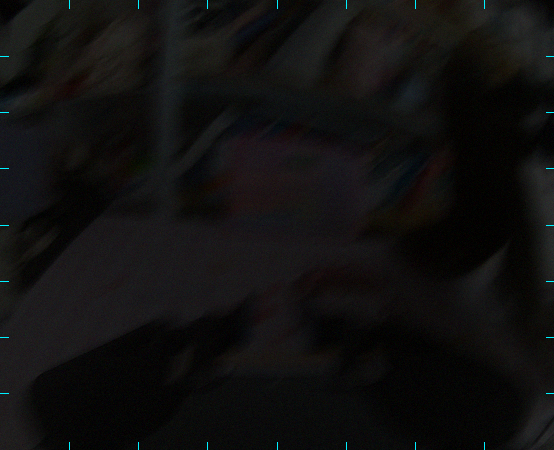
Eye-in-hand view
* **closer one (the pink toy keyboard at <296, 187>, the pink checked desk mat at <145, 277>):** The pink checked desk mat.
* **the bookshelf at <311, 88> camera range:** 0.45 metres.
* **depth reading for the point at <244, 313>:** 0.11 metres.
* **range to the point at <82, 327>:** 0.28 metres.
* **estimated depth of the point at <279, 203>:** 0.55 metres.
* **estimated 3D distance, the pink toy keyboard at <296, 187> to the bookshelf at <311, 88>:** 0.21 metres.
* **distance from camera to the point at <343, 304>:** 0.41 metres.
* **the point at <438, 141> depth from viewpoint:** 0.58 metres.
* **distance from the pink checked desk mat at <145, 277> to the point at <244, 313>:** 0.36 metres.
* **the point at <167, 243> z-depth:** 0.48 metres.
